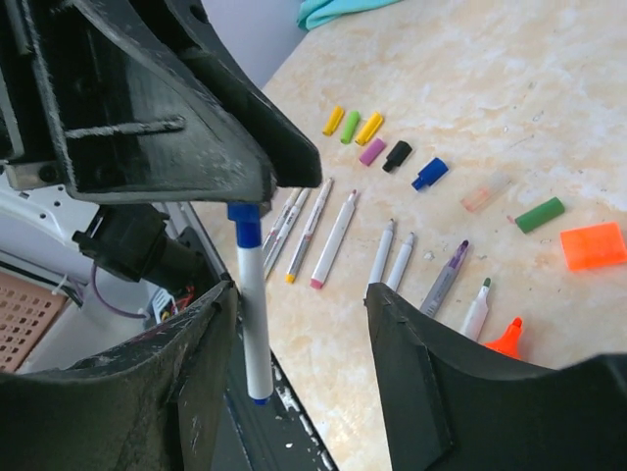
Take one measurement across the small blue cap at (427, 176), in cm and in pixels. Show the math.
True size ≈ 3.2 cm
Edges: (416, 188), (442, 162)
Size in pixels = √((442 − 416)² + (188 − 162)²) = 37 px
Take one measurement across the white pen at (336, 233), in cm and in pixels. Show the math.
True size ≈ 11.1 cm
Edges: (314, 288), (355, 190)
Size in pixels = √((355 − 314)² + (288 − 190)²) = 106 px
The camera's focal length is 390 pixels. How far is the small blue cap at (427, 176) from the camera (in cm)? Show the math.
Distance = focal length × true size / size in pixels = 390 × 3.2 / 37 = 33.7 cm
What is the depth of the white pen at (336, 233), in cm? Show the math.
Distance = focal length × true size / size in pixels = 390 × 11.1 / 106 = 40.8 cm
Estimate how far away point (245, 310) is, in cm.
14.0
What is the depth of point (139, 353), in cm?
8.0
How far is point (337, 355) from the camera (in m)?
0.327
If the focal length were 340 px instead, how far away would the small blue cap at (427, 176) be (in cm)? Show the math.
Distance = focal length × true size / size in pixels = 340 × 3.2 / 37 = 29.4 cm
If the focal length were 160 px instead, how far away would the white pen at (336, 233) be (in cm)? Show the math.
Distance = focal length × true size / size in pixels = 160 × 11.1 / 106 = 16.8 cm
